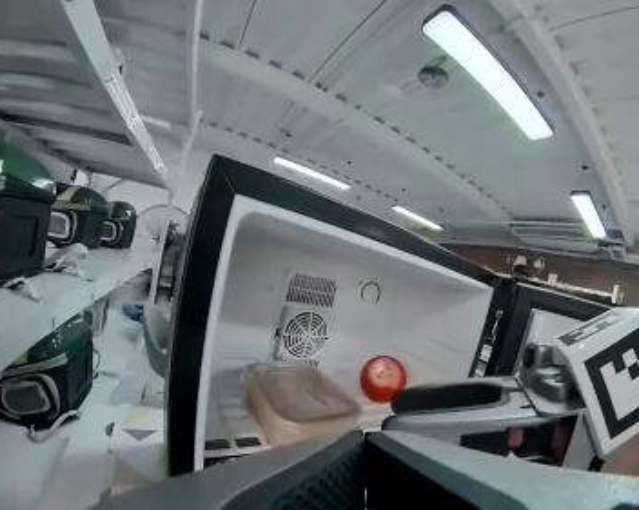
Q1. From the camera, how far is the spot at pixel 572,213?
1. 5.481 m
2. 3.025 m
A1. 2

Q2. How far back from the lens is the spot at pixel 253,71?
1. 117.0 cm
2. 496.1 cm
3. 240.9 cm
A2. 3

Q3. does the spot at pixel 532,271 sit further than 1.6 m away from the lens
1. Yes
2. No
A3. 1

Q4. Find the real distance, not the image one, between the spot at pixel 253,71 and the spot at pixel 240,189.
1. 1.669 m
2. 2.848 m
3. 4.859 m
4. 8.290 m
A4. 2

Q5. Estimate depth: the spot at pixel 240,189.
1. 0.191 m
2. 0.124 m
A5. 1

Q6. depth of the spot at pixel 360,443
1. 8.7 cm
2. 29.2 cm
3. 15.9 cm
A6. 1

